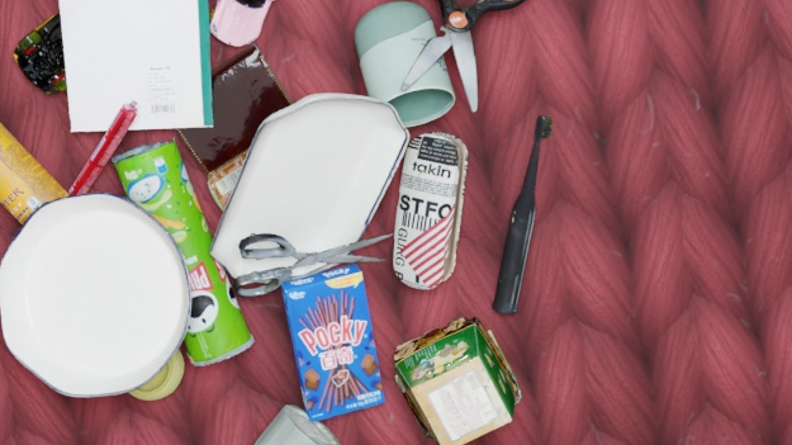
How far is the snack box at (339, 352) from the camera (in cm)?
123.5
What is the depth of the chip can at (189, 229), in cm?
122.1
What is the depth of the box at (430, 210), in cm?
122.4
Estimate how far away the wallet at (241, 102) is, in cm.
122.4
